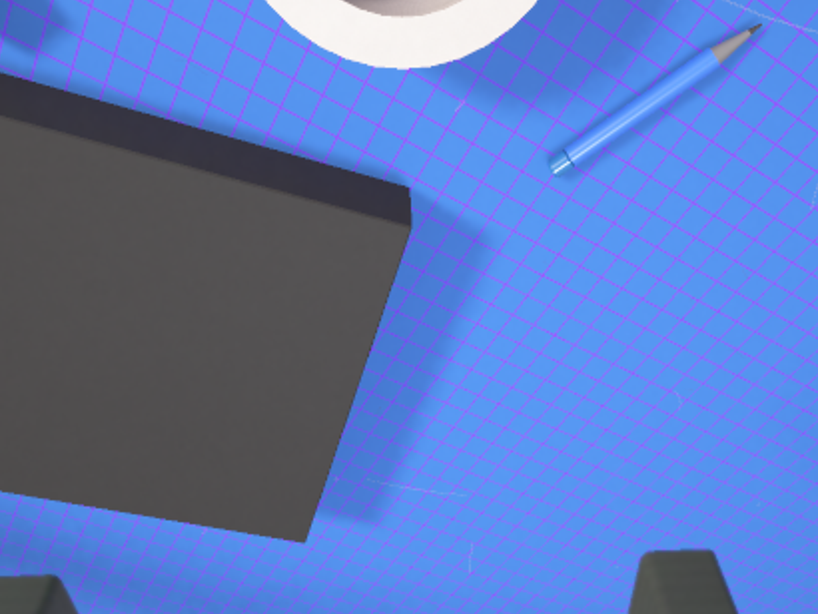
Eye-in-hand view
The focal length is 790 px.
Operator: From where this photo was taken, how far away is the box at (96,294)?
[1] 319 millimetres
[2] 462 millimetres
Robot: 1
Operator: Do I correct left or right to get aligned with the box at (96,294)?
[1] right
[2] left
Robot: 2
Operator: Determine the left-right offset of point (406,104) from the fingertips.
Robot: Right 9 millimetres.
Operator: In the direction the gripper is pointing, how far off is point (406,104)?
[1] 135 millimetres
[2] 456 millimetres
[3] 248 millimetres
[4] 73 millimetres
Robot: 3
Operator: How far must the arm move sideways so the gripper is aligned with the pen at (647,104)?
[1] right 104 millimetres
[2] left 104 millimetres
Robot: 1
